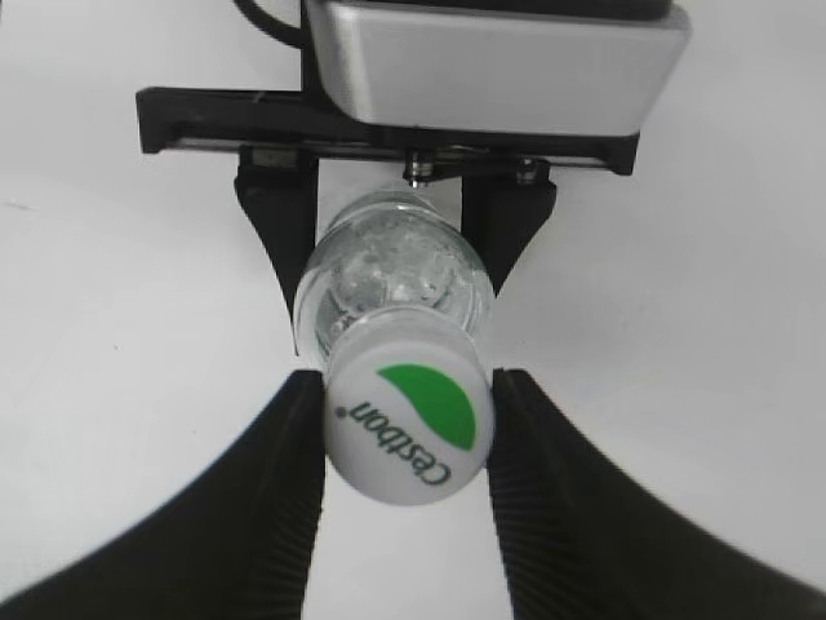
Vertical misalignment, gripper frame, to the white cap seen at column 407, row 419: how much and which way? (in m)
0.008 metres up.
